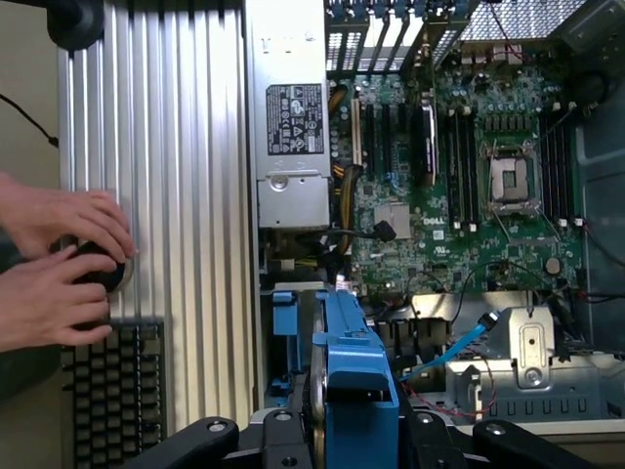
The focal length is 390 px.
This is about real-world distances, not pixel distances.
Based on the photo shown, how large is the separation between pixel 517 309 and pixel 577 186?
0.683 feet

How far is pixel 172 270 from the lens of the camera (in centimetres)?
51.1

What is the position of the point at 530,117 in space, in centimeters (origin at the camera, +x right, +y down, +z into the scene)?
(28.5, -15.8, 49.6)

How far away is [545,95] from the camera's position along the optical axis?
0.497 m

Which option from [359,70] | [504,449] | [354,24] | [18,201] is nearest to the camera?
[504,449]

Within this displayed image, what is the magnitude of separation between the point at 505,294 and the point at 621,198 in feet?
0.555

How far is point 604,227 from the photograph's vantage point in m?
0.457

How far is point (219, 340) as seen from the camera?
0.509 m

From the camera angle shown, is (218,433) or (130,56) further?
(130,56)

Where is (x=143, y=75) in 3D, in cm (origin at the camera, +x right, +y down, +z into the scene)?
(-22.9, -22.2, 51.8)

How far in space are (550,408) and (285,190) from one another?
0.364m

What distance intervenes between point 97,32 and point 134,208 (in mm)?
243

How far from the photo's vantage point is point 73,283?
0.434 m

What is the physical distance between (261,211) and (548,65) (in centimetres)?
43.7

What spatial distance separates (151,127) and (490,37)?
0.442 m

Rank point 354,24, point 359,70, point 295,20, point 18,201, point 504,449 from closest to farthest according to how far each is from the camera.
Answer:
point 504,449, point 295,20, point 354,24, point 18,201, point 359,70

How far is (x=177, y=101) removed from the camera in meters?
0.518

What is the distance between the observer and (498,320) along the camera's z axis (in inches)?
16.94

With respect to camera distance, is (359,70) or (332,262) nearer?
(332,262)

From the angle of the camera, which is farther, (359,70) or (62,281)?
(359,70)

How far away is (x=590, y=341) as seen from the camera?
48.2 centimetres

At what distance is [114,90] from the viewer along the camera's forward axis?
0.517 metres

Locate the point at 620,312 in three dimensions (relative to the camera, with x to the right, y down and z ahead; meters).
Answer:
(0.355, 0.084, 0.437)
